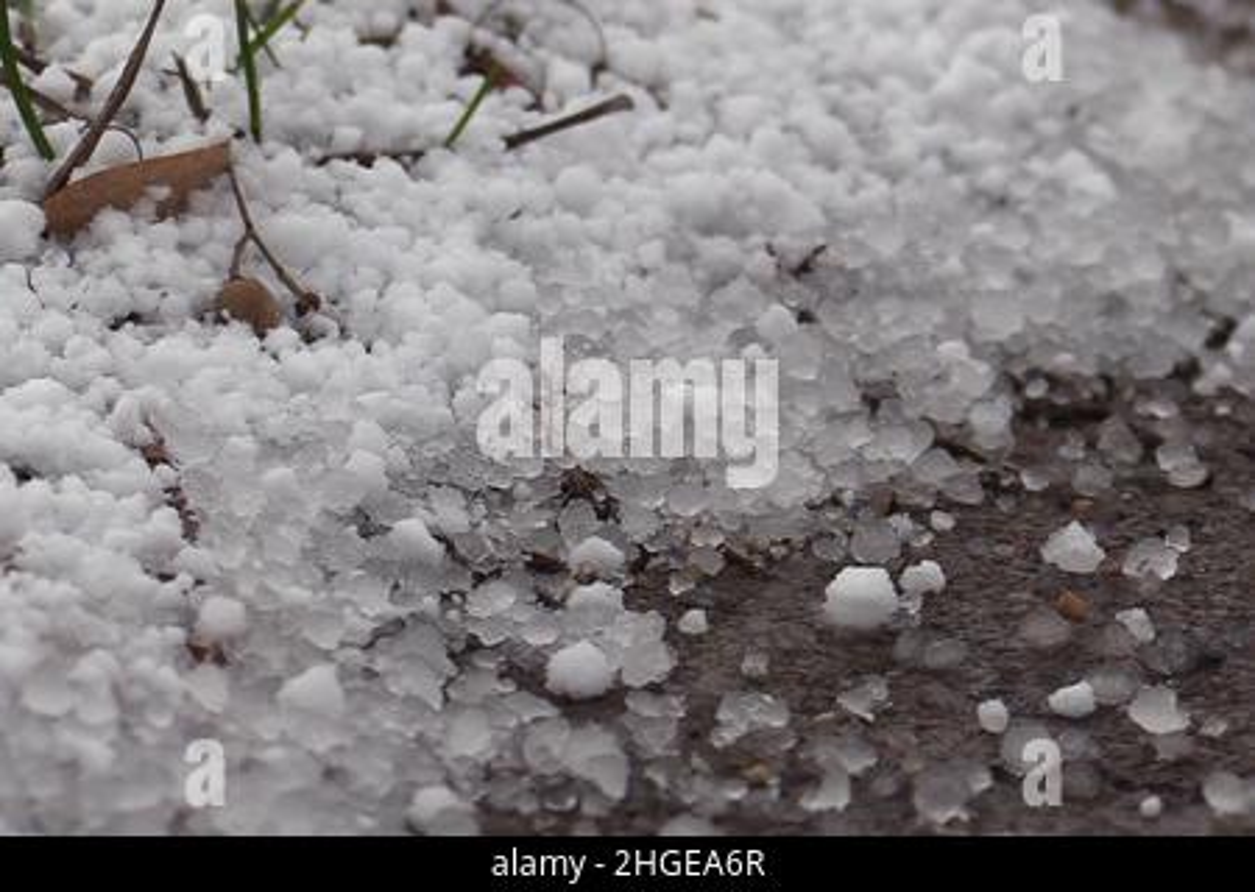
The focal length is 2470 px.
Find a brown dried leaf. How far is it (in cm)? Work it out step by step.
Position in the image: (135, 188)
Edges: (46, 216), (230, 157)
Size in pixels = sqrt((230 - 46)^2 + (216 - 157)^2) = 193 px
True size ≈ 3.0 cm
Distance from the camera = focal length * true size / size in pixels = 2470 * 3.0 / 193 = 38.4 cm
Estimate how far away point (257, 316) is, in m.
0.378
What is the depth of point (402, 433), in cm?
36.9
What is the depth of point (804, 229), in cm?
42.3
